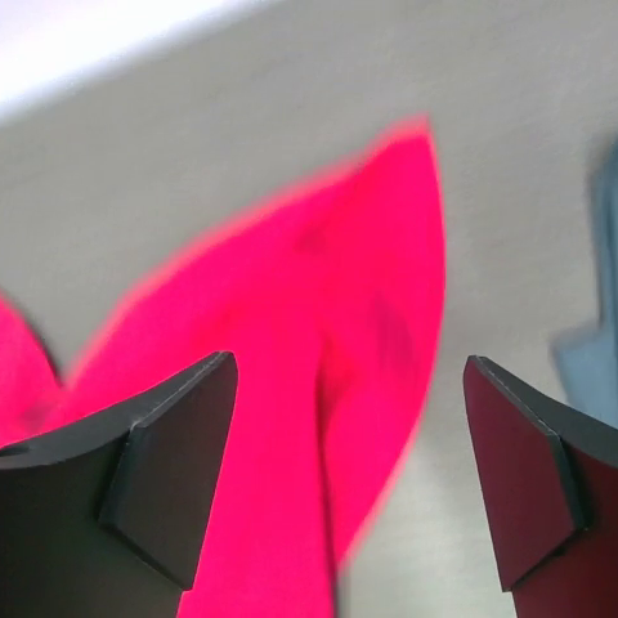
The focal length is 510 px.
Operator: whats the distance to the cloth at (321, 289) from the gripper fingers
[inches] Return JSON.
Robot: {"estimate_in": 6.3}
